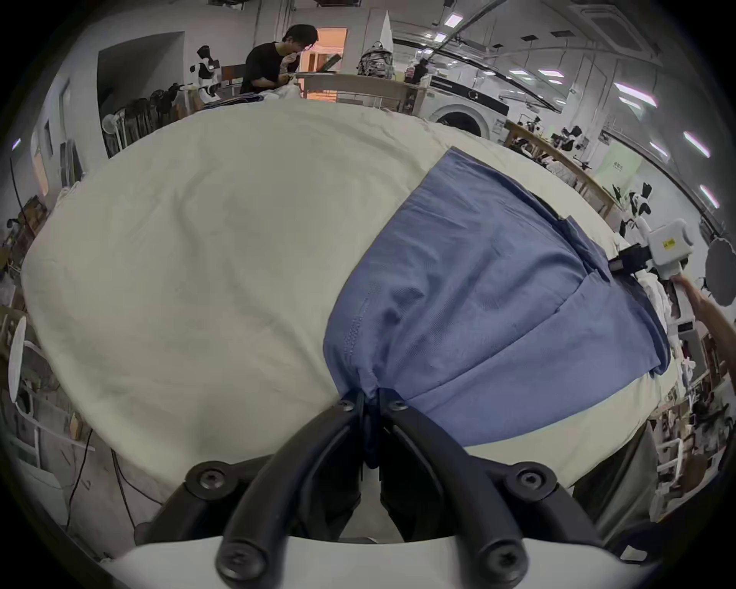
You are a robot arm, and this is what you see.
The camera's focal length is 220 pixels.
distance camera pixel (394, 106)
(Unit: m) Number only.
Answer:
1.28
